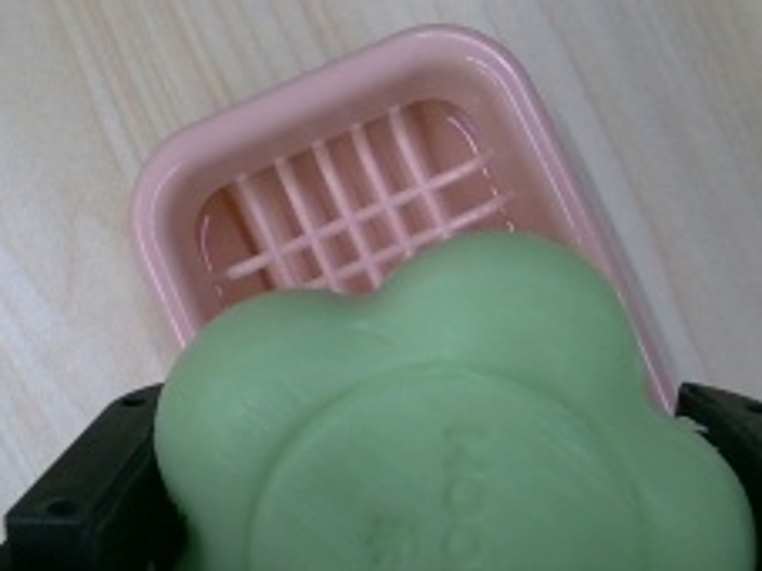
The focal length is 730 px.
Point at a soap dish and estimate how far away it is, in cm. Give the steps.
Pixel: (391, 156)
Opposite edges: (134, 201), (565, 162)
Apparent span = sqrt((565 - 134)^2 + (201 - 162)^2) = 433 px
Actual span ≈ 8.4 cm
Depth = focal length * actual span / apparent span = 730 * 8.4 / 433 = 14.2 cm
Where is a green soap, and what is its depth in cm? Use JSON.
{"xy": [468, 562], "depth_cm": 6.5}
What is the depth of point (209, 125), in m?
0.143
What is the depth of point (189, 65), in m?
0.175
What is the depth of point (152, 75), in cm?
17.5
